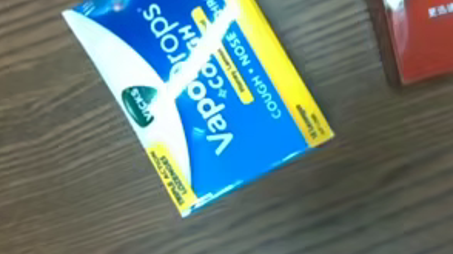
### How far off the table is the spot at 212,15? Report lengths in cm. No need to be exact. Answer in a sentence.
It's 3 cm up.

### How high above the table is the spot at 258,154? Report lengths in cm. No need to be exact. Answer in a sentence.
It's 3 cm up.

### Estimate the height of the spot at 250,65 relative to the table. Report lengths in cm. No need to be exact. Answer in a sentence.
Its height is 3 cm.

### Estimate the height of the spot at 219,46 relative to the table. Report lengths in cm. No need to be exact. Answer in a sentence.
Its height is 3 cm.

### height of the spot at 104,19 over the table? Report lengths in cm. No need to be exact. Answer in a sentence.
It's 3 cm up.

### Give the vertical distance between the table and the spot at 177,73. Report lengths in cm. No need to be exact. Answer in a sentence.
Its height is 3 cm.

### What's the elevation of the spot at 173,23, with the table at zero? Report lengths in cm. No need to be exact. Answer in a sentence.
It's 3 cm up.

